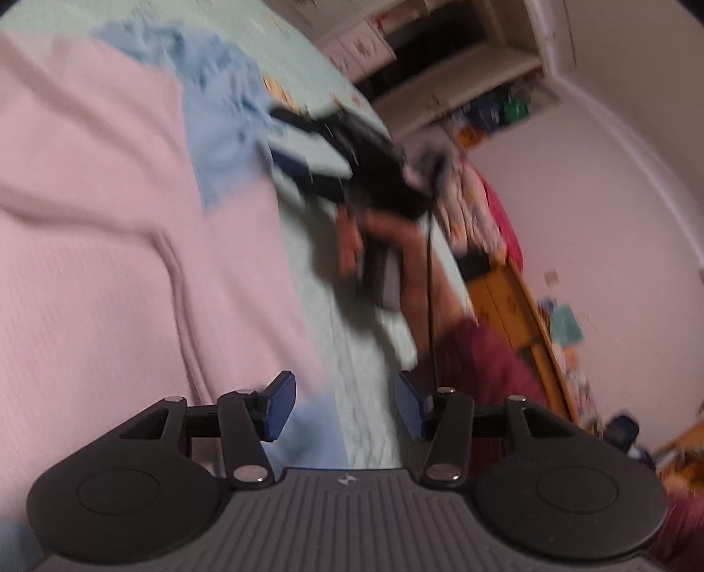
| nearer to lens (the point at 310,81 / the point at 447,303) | point at 447,303 |
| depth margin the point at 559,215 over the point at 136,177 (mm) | 1676 |
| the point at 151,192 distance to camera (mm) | 135 |
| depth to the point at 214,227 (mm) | 176 |
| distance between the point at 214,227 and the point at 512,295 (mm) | 1515 |
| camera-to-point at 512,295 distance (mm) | 1423 |
